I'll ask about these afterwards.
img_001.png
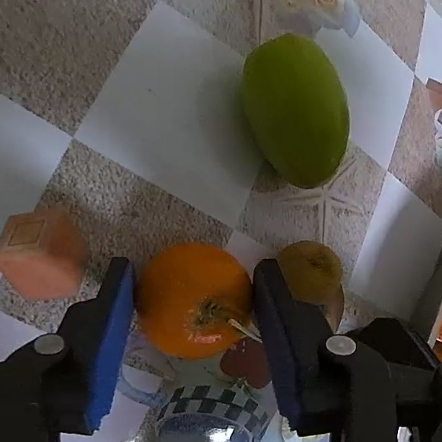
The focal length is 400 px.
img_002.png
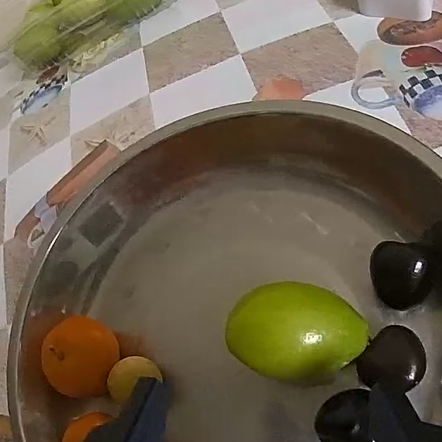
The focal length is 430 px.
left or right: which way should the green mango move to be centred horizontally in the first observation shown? left
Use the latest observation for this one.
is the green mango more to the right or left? right
